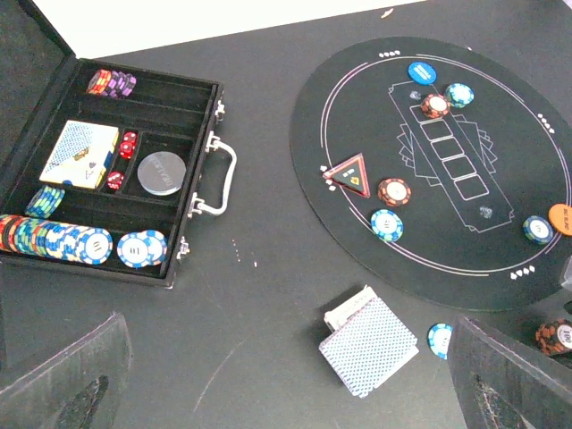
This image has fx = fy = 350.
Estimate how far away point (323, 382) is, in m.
0.383
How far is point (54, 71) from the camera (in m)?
0.465
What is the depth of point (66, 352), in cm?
7.3
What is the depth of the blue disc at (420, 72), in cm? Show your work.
True size ≈ 4.8 cm
Edge pixels: (409, 67), (435, 80)
Size in pixels = sqrt((435 - 409)^2 + (80 - 67)^2) = 29 px
Distance from the camera = focal length * true size / size in pixels = 350 * 4.8 / 29 = 57.9 cm
